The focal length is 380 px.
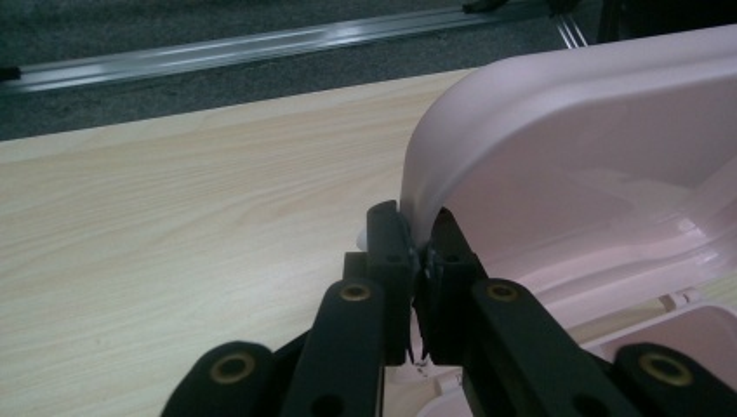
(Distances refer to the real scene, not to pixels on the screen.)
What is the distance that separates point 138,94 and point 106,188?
887mm

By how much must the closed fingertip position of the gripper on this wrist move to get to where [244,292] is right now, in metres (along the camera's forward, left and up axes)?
(0.188, 0.109, -0.060)

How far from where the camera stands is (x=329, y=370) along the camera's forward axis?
0.054 metres

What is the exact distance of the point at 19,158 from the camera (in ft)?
0.997

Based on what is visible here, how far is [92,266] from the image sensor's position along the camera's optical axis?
289mm

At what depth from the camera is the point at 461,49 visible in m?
1.266

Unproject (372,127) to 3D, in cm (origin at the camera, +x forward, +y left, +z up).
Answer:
(36.7, -0.4, 7.9)

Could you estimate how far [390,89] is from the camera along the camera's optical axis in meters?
0.384

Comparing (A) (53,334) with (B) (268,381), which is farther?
(A) (53,334)

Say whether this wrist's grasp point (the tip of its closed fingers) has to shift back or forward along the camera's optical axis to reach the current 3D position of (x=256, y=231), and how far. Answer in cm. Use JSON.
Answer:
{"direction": "forward", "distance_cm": 20.5}

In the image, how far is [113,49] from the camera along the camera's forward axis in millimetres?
1032

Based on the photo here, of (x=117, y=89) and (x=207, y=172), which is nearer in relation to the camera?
(x=207, y=172)

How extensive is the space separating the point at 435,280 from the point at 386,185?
27.2cm

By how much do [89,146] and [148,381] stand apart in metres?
0.199

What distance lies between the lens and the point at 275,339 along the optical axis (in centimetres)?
29.5

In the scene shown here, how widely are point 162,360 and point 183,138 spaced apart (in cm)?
18.4

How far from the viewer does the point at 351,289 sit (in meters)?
0.074

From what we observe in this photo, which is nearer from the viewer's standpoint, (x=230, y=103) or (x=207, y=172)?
(x=207, y=172)

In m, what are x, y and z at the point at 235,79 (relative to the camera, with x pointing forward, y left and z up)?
(1.097, 0.389, 0.379)

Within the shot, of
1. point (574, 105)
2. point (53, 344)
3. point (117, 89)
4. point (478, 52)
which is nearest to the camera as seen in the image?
point (574, 105)

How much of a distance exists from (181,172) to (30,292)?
13.7 cm

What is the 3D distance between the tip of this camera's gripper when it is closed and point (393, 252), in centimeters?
3.0

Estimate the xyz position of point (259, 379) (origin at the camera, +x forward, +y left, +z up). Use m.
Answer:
(0.057, 0.016, -0.026)

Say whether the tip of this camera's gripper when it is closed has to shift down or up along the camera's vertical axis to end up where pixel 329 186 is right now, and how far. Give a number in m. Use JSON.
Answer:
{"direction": "up", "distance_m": 0.027}

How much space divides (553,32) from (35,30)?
5.273 ft

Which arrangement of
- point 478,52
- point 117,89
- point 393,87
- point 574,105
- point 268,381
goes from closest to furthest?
1. point 268,381
2. point 574,105
3. point 393,87
4. point 117,89
5. point 478,52

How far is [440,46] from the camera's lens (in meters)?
1.255
